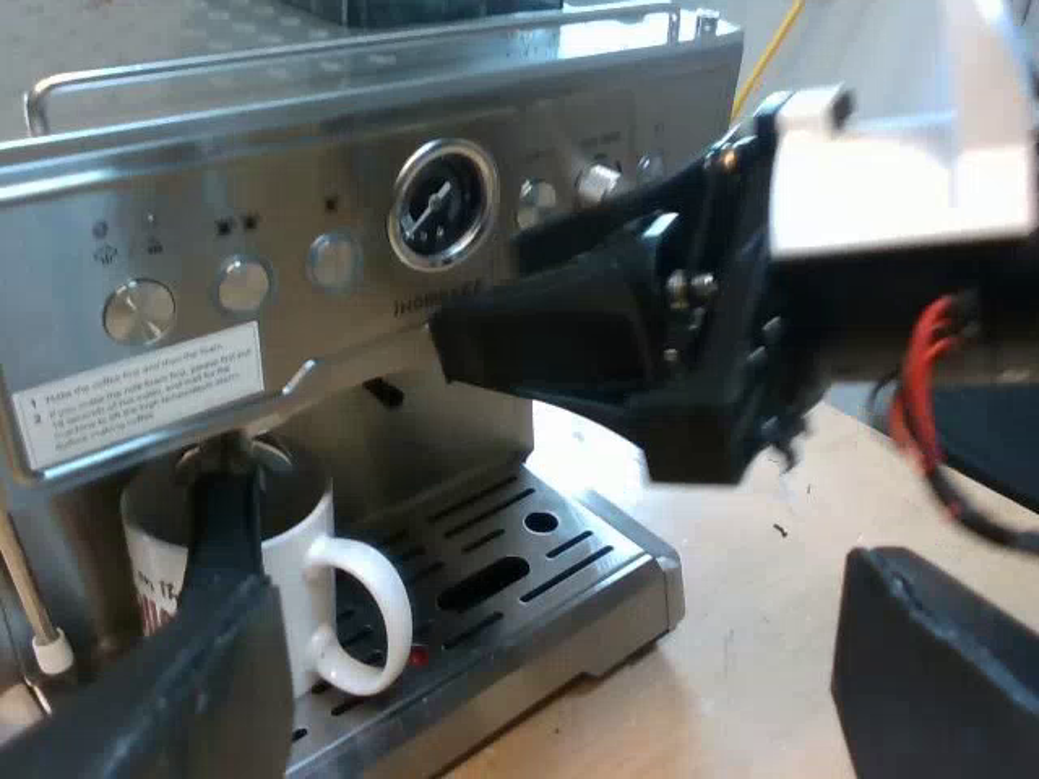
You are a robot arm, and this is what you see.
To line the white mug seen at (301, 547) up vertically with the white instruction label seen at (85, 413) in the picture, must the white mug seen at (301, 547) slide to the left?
yes

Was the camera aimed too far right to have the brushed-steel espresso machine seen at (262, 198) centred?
yes

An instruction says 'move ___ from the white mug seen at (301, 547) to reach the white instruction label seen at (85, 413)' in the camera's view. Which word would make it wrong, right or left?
right

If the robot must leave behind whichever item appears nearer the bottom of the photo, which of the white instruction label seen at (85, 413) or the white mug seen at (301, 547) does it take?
the white instruction label

